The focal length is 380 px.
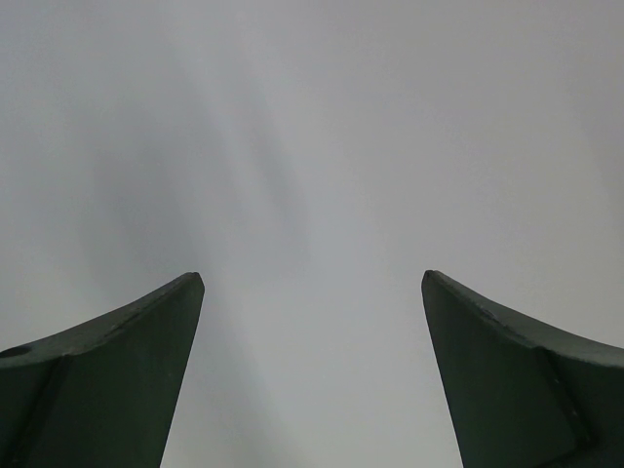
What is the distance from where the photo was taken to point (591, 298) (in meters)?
0.36

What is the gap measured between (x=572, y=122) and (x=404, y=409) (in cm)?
31.1

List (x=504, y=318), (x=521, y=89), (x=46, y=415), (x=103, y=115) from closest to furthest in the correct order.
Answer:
(x=46, y=415)
(x=504, y=318)
(x=103, y=115)
(x=521, y=89)

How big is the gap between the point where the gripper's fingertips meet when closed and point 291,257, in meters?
0.18

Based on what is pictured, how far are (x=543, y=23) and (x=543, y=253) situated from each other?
0.697 ft

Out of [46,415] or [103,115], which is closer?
[46,415]

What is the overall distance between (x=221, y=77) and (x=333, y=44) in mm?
99

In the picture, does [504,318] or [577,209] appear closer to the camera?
[504,318]

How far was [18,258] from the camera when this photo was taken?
296 millimetres

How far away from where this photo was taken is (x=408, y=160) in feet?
1.10

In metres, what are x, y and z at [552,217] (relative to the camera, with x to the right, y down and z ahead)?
(0.223, -0.018, 0.356)

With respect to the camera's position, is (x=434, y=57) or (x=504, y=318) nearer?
(x=504, y=318)

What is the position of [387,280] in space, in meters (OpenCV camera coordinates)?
(0.064, 0.038, 0.337)

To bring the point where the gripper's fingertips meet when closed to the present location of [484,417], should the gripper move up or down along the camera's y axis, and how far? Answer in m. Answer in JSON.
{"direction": "down", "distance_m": 0.029}

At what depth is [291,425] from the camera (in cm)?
33.1

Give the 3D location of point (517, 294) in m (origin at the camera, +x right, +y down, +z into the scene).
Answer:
(0.189, 0.054, 0.353)

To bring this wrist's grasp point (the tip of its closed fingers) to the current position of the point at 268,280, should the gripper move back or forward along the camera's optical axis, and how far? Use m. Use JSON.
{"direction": "forward", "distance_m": 0.174}

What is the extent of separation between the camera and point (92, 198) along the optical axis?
0.30m

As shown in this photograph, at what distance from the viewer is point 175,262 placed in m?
0.31

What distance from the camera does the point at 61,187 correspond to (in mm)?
298

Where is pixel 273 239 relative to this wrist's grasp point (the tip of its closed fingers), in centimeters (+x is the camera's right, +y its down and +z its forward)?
(-3.4, -1.6, 17.4)

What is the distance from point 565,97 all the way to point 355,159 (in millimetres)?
212

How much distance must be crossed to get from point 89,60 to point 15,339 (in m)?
0.23

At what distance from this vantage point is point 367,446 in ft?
1.11

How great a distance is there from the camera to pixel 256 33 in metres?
0.32

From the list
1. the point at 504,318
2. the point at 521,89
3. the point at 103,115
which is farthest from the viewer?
the point at 521,89

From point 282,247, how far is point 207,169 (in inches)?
3.53
